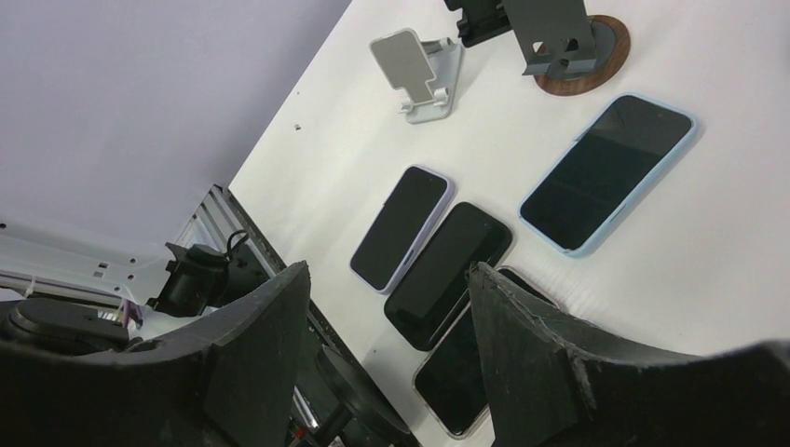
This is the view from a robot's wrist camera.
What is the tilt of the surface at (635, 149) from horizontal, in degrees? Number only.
1
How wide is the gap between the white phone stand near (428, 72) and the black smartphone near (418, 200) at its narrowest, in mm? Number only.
70
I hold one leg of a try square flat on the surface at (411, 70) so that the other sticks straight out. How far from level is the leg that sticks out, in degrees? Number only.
17
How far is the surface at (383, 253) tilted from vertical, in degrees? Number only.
89
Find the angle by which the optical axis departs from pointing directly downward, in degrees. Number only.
42
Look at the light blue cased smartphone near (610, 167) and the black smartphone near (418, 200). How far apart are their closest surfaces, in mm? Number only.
85
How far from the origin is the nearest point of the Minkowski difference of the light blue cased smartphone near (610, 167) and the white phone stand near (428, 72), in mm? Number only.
165
